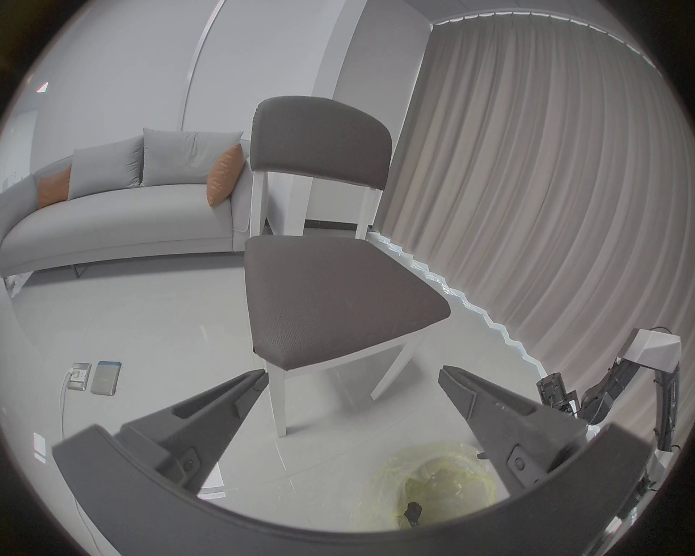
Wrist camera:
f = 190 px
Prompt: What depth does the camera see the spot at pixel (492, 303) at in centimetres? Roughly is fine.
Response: 120

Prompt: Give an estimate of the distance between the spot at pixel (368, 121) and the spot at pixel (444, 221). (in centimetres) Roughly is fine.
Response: 136

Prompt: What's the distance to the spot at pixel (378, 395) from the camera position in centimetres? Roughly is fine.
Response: 57

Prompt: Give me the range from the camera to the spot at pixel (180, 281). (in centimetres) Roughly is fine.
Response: 78

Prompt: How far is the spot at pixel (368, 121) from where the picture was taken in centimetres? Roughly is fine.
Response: 41

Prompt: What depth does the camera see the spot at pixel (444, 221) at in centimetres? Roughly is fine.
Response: 151

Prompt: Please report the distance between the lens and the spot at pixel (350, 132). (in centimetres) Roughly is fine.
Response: 41

